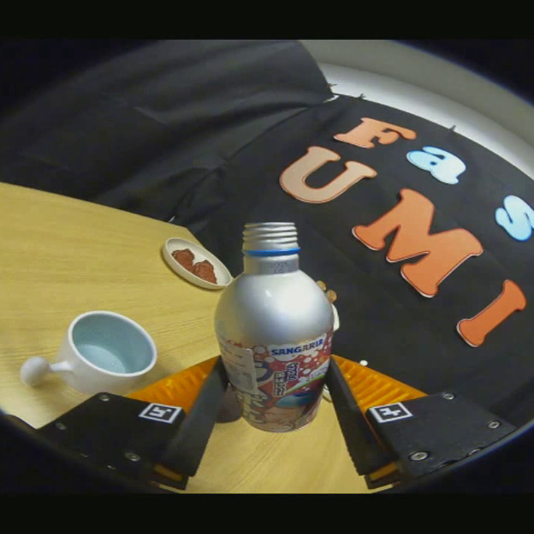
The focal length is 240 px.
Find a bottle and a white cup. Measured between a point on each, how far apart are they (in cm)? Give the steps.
Bottle: pixel (275, 312), depth ≈ 10.5 cm
White cup: pixel (107, 349), depth ≈ 19.6 cm
Offset in the image plane ≈ 18.3 cm
Depth offset = 19.6 − 10.5 = 9.1 cm
Distance = √(offset in the image plane² + depth offset²) = √(18.3² + 9.1²) = 20.4 cm
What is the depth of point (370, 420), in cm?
7.1
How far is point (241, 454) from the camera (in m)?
0.230
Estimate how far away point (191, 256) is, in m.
0.598
